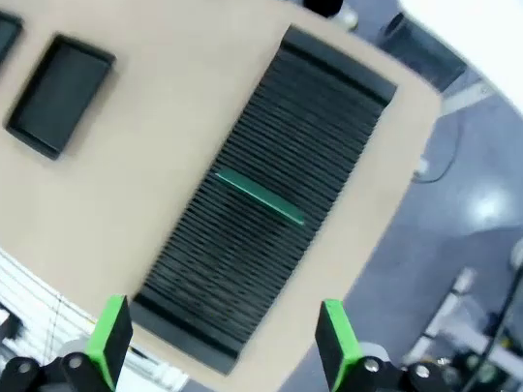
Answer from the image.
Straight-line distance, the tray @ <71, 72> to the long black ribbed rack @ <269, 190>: thirty-eight centimetres.
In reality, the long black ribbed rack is seventeen centimetres wide.
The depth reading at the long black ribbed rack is forty-eight centimetres.
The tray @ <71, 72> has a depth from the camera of fifty-one centimetres.
